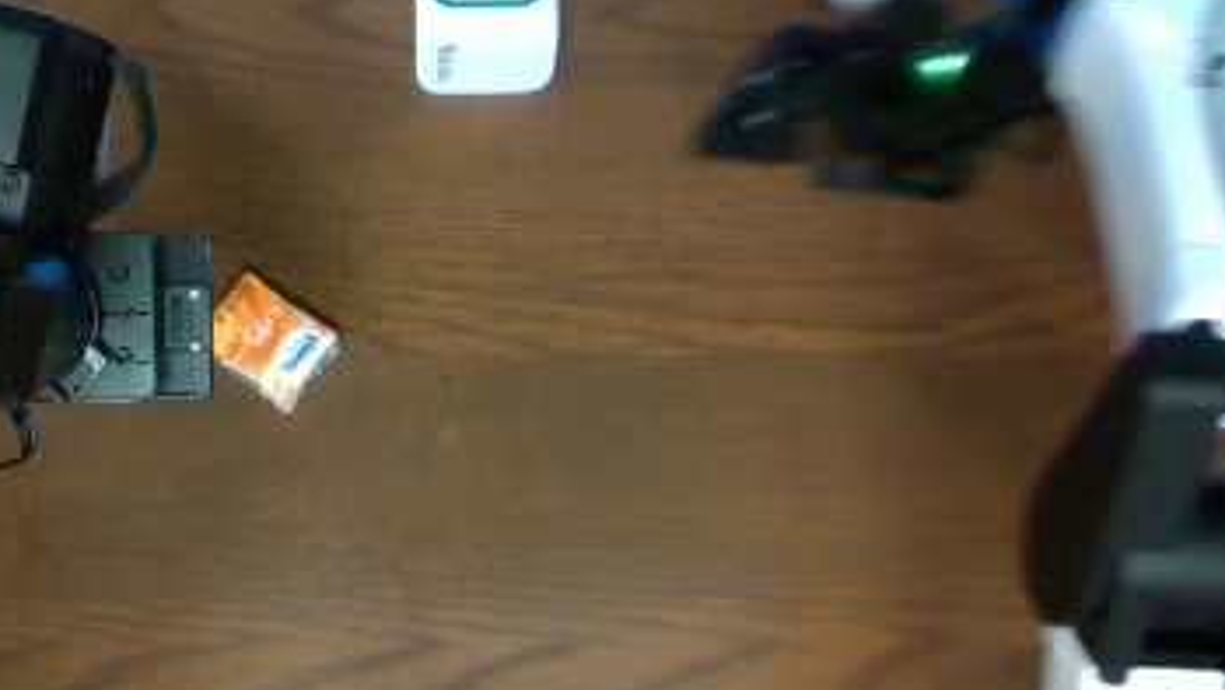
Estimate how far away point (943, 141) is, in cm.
77.4
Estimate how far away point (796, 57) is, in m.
0.789
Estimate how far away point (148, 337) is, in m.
0.608
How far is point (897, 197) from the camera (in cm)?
86.2
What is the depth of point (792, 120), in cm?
78.2
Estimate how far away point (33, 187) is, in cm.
48.5
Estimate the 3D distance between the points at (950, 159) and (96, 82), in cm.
49.2
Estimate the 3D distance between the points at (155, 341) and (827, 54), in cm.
38.0
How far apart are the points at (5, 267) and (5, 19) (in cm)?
8.0
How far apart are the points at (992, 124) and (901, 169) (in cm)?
5.1
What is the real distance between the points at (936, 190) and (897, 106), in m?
0.074
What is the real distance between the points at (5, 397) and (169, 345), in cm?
14.4
